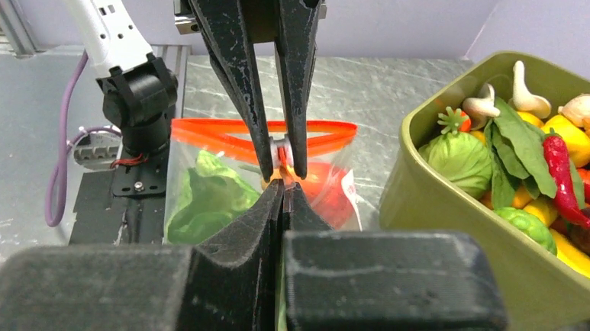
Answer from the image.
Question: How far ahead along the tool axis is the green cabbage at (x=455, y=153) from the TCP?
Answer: 18.4 centimeters

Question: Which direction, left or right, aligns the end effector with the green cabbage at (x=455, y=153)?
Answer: right

